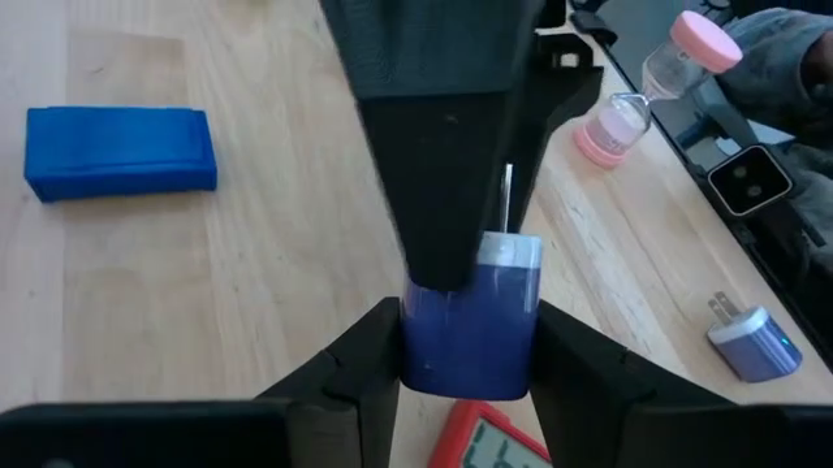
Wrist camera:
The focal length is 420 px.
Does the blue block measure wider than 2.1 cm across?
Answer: yes
